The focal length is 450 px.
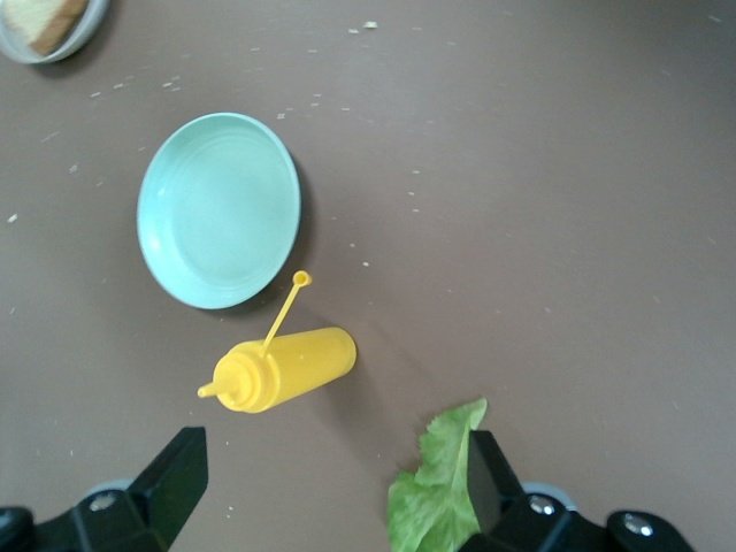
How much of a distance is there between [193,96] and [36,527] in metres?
0.486

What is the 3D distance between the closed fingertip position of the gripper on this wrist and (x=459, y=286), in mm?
246

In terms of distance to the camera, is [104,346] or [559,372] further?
[104,346]

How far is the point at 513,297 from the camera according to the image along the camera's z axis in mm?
373

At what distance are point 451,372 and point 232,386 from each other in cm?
19.1

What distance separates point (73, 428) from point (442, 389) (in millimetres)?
468

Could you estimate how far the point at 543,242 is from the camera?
0.366 metres

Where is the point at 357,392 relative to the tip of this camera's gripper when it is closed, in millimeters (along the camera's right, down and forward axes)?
(-2, 48, 255)

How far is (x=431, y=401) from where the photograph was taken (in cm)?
39.4

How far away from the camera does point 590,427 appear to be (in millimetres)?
350

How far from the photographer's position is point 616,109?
349 millimetres

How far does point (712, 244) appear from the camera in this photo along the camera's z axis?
32.5 centimetres

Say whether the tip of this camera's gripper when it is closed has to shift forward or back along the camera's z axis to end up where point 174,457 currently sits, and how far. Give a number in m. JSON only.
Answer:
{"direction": "back", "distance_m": 0.038}

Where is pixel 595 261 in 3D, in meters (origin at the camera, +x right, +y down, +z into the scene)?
(0.178, -0.013, 0.352)

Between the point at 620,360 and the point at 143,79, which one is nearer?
the point at 620,360

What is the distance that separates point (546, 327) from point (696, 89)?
21.1 cm

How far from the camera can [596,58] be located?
1.166ft

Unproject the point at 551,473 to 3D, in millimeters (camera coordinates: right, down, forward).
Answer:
(146, 158, 358)

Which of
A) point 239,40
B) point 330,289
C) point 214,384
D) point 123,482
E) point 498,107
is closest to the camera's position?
point 214,384

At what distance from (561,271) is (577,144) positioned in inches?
4.11

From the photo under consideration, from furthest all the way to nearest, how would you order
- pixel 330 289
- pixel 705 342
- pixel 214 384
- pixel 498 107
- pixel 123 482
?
pixel 123 482 > pixel 330 289 > pixel 498 107 > pixel 705 342 > pixel 214 384

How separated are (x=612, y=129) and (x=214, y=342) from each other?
0.424 m

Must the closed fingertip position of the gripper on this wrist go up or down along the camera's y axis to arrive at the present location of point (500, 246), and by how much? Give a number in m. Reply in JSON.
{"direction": "up", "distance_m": 0.086}

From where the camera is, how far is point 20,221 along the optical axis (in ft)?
1.936

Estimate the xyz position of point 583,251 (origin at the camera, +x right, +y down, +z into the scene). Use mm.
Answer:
(170, -21, 355)

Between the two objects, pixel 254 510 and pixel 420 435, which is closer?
pixel 420 435

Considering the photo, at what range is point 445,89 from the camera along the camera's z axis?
0.397 metres
